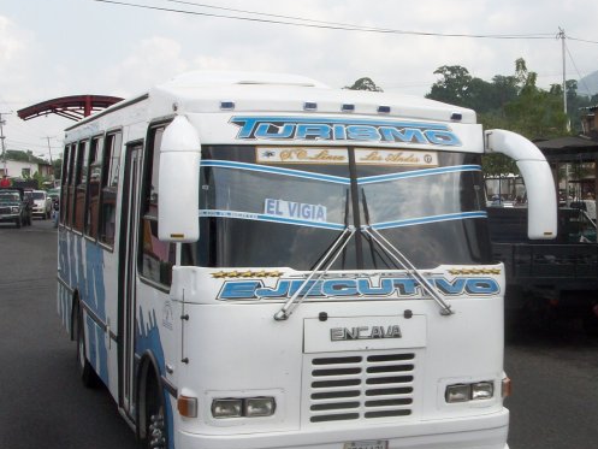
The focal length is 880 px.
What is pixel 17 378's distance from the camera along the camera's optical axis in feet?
30.7

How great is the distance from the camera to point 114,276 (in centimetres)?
683

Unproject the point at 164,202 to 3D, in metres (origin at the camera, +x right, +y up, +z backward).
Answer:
(-0.69, 0.11, -4.53)

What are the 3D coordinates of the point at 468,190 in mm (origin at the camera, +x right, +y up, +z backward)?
(1051, 209, -5400)

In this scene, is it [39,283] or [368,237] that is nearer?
[368,237]

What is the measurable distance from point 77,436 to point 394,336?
11.2ft

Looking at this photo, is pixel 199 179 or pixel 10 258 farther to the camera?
pixel 10 258

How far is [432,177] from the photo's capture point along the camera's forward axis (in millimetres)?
5323

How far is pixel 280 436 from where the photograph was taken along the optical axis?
183 inches

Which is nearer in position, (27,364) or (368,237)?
(368,237)

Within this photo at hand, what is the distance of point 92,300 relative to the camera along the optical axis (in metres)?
8.05

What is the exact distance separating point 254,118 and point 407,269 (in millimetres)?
1233

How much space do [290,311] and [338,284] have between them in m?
0.32

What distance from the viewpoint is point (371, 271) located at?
4.93 metres

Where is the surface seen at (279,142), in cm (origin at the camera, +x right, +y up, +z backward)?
(-11, 47, -507)

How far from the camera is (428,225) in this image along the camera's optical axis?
5.22 m

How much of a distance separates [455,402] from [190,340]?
1573 millimetres

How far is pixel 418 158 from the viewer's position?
531cm

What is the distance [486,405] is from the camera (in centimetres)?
511

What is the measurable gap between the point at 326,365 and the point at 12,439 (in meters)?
3.44

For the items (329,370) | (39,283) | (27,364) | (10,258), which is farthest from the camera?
(10,258)

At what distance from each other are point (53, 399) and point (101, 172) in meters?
2.33

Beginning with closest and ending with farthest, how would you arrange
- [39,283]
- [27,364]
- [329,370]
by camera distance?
[329,370] → [27,364] → [39,283]
